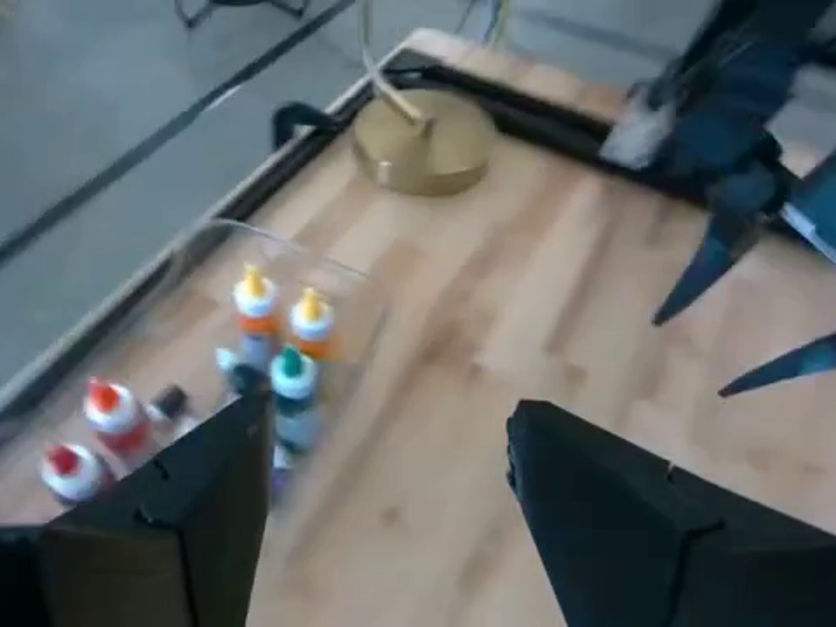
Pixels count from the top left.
How far ahead of the fingertips, in the direction they point, is the yellow cap seen at (312,310), in cm? A rough figure will do.
=> 30cm
Please report the left/right offset of the yellow cap seen at (312,310) from the gripper. Report lengths in cm. A rough figure will do.
=> 4cm left
